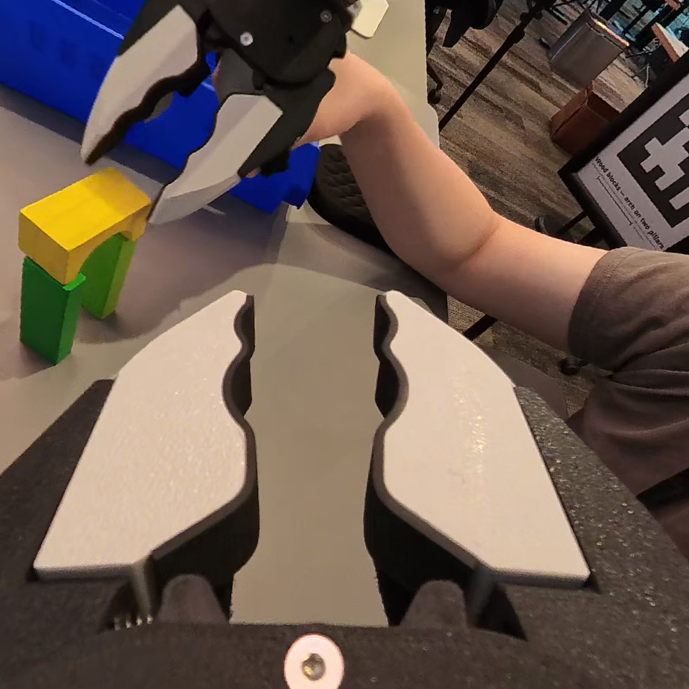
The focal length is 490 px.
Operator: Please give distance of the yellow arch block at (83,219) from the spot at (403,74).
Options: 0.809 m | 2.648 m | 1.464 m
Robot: 0.809 m
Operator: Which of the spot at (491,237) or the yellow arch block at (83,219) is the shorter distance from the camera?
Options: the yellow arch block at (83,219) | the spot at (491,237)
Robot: the yellow arch block at (83,219)
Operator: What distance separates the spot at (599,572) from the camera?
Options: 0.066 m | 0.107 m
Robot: 0.066 m
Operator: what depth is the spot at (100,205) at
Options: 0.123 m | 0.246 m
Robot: 0.246 m
